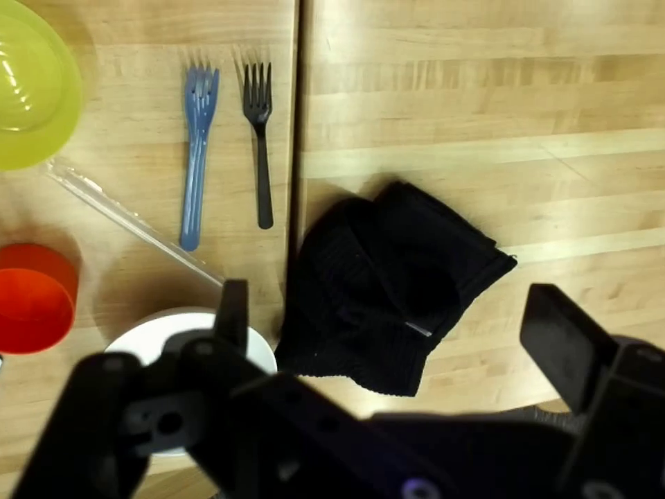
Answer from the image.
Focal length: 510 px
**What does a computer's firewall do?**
It filters network traffic and blocks connections that aren't allowed by its rules.

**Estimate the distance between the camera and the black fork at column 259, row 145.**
44.9 cm.

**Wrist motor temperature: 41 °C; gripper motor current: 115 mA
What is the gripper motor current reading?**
115 mA

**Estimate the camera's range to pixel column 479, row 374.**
71.7 cm.

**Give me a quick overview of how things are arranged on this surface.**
The surface is light wood with a dark seam running down from the top. Most of the items, including forks and other tableware, are on the left side, while a dark piece of fabric lies near the middle. The right side is mostly bare apart from the gripper at the bottom.

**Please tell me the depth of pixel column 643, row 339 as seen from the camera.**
80.0 cm.

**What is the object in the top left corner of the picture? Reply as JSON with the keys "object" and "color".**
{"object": "bowl", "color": "yellow-green"}

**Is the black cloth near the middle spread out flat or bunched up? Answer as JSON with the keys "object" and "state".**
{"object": "black cloth", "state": "bunched up"}

